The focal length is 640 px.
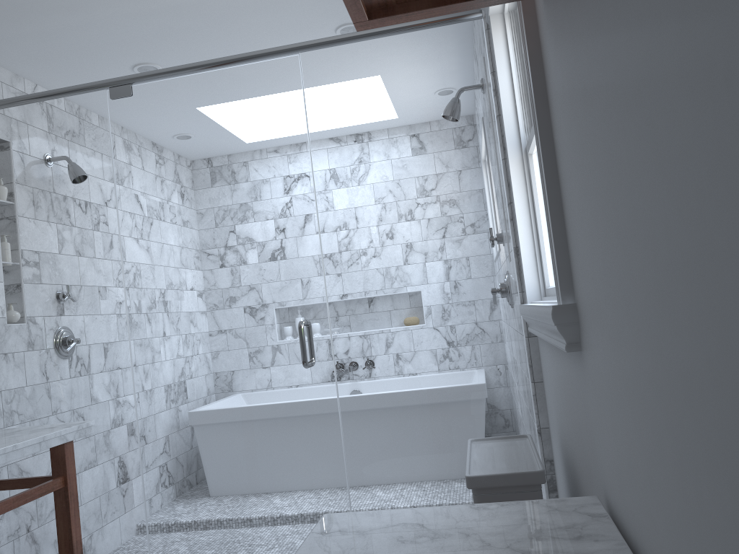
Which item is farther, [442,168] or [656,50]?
[442,168]

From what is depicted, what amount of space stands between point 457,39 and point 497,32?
16.1 ft

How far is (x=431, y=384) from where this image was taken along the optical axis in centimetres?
622

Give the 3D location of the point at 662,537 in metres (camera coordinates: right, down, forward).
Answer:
(0.37, 0.33, 0.80)

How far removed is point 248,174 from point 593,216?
22.0 ft

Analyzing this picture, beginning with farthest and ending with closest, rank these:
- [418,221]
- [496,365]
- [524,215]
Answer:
[418,221]
[496,365]
[524,215]

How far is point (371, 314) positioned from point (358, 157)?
1.93 m

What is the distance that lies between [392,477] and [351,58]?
421 cm

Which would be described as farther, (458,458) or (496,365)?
(496,365)

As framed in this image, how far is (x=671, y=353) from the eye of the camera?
26.1 inches

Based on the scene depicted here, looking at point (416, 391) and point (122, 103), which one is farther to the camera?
point (122, 103)

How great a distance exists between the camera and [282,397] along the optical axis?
618 cm

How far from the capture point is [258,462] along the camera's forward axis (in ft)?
17.5

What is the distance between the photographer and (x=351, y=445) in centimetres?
530

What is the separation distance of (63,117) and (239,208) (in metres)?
2.01

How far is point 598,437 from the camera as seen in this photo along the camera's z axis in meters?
1.20

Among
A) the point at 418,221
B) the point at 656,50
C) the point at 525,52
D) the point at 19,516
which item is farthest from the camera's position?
the point at 418,221

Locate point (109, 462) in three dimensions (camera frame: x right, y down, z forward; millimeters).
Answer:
(-2092, 1495, 5147)

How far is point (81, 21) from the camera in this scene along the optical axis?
2743mm

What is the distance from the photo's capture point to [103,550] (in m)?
4.95

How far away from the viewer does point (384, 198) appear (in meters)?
7.14

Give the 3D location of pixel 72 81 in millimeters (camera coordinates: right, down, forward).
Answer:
(-1555, -1022, 3350)

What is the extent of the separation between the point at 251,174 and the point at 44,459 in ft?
12.3
